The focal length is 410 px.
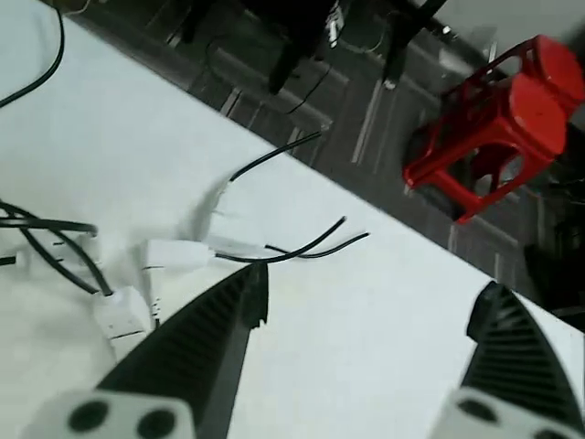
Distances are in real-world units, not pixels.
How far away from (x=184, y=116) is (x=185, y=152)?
0.038 meters

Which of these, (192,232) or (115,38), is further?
(115,38)

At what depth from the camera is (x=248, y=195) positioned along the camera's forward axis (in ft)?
1.259

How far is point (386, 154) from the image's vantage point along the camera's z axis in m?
1.485

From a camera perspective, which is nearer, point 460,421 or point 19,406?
point 460,421

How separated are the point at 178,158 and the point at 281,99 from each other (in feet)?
3.510

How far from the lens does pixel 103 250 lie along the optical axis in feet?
1.041

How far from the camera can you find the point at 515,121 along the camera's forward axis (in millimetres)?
1204

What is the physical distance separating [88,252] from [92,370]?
0.084m

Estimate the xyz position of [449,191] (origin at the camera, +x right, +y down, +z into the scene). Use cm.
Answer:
(53.2, -10.1, 148.1)

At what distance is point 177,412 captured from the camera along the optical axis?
0.073m

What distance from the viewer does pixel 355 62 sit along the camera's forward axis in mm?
1589

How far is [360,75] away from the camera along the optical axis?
1.577 m

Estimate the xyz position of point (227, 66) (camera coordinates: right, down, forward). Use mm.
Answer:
(-240, -498, 1342)

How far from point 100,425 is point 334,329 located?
31.5 cm

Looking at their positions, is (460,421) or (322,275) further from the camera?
(322,275)

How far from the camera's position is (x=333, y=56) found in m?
1.552

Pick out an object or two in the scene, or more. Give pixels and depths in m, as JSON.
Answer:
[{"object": "worktop", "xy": [366, 356], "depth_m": 0.376}]
